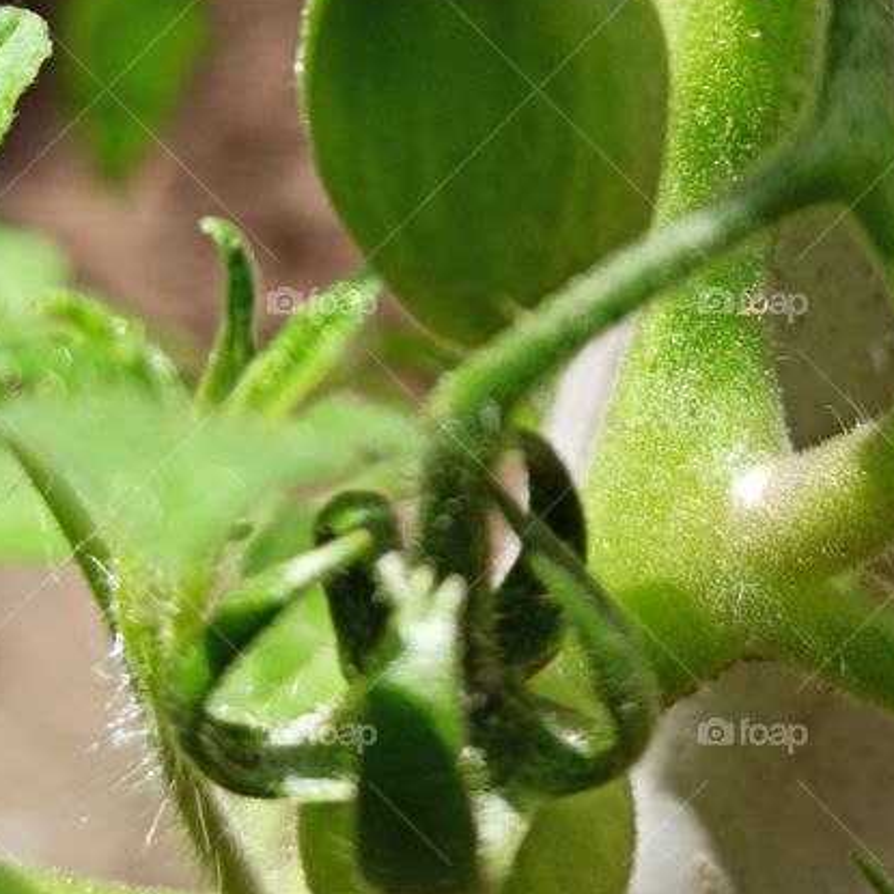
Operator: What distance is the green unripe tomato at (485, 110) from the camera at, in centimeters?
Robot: 22.3 cm.
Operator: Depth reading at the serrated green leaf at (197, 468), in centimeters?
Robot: 19.5 cm.
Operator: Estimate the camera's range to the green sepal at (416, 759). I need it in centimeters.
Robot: 21.7 cm.
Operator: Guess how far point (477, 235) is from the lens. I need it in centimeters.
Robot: 22.7 cm.
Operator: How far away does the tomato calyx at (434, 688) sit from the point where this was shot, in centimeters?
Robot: 21.7 cm.
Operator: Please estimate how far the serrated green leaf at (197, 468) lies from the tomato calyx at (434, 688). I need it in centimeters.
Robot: 2.8 cm.
